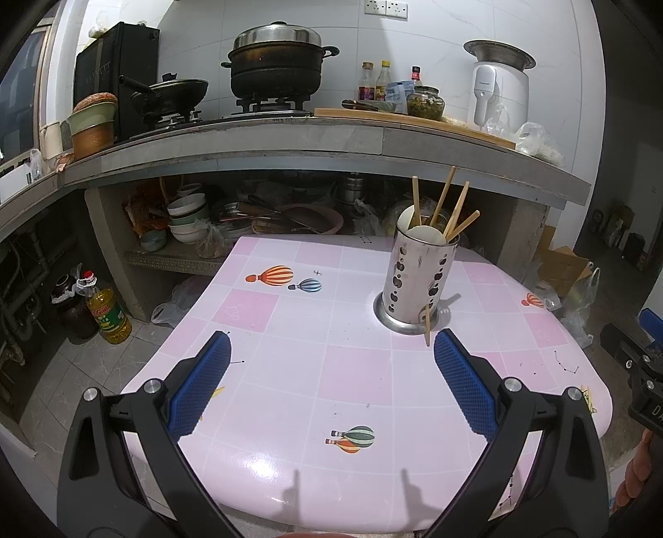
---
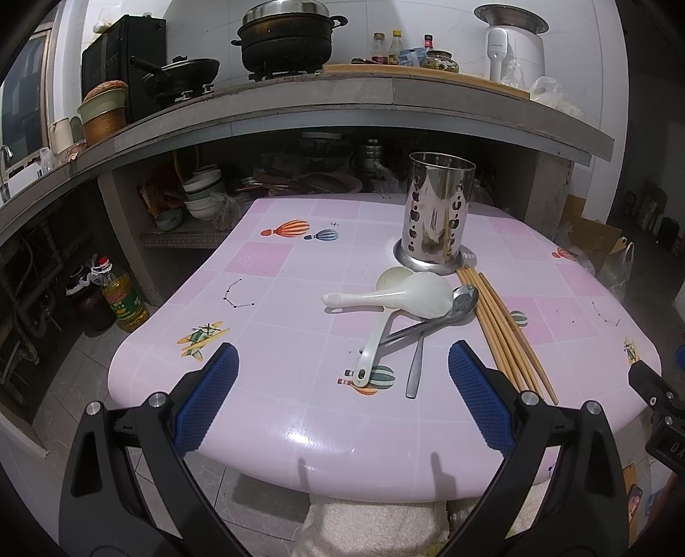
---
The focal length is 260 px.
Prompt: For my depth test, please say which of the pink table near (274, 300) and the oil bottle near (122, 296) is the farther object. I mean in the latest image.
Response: Ranking the pink table near (274, 300) and the oil bottle near (122, 296) by depth, the farther comes out as the oil bottle.

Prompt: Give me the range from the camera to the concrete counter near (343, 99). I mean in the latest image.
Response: From the lens, the concrete counter near (343, 99) is about 17.4 inches away.

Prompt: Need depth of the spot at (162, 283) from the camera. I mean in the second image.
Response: The spot at (162, 283) has a depth from the camera of 38.7 inches.

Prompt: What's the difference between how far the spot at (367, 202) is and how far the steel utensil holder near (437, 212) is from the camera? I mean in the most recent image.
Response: Behind the steel utensil holder near (437, 212), at a greater camera distance, sits the spot at (367, 202), by 9.7 inches.

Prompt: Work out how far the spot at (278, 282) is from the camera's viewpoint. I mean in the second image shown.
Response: Looking through the camera, the spot at (278, 282) is about 15.2 inches away.

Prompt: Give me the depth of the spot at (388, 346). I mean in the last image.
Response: The spot at (388, 346) is at a depth of 11.4 inches.

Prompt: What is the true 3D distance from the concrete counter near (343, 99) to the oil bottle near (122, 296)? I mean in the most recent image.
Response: From the concrete counter near (343, 99) to the oil bottle near (122, 296) it is 43.1 inches.

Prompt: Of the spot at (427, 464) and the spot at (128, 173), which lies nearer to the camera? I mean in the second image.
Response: Between the spot at (427, 464) and the spot at (128, 173), the one more in the foreground is the spot at (427, 464).

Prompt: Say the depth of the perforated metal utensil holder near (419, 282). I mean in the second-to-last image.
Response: The perforated metal utensil holder near (419, 282) is at a depth of 14.2 inches.

